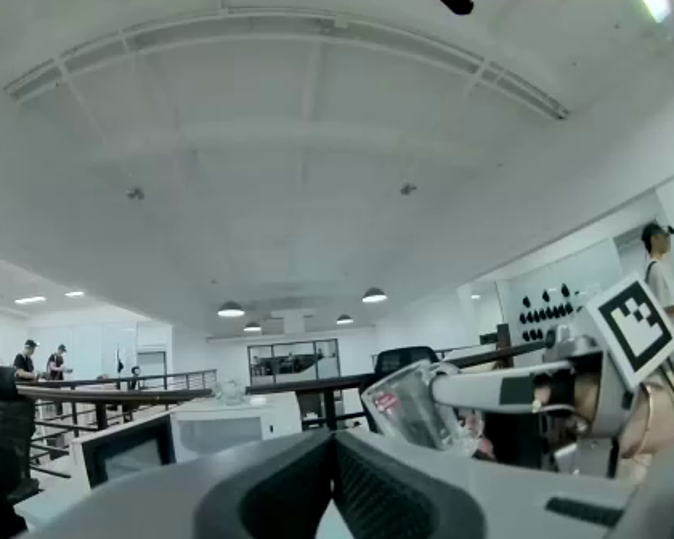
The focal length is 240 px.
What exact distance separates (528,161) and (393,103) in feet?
6.928

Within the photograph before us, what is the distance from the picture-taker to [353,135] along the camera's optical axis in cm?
284.4

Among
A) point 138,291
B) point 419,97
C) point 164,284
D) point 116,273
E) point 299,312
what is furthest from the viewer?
point 299,312

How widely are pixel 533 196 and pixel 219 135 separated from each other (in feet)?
13.331

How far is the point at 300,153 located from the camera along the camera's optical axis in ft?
9.835

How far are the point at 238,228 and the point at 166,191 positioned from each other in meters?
1.433

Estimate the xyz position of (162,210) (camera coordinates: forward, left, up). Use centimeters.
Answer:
(334.6, 270.5, 99.8)

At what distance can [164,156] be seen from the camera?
99.18 inches

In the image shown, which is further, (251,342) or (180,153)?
(251,342)

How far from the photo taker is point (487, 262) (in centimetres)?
368.2

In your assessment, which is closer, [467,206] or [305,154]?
[305,154]

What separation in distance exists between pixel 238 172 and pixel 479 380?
3554mm

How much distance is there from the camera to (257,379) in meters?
7.209

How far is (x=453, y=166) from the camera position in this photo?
3.416 metres

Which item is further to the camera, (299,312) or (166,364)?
(299,312)

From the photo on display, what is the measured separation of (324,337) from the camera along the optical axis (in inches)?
315.79

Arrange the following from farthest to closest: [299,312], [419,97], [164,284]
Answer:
1. [299,312]
2. [164,284]
3. [419,97]

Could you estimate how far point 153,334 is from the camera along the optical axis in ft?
15.895

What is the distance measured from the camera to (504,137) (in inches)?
112.34

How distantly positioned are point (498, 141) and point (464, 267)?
2138 millimetres

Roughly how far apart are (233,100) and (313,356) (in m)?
7.301

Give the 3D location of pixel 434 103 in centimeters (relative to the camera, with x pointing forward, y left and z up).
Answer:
(245.9, -108.3, 192.5)

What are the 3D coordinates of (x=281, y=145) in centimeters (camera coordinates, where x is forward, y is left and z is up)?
(283.5, 66.4, 153.4)
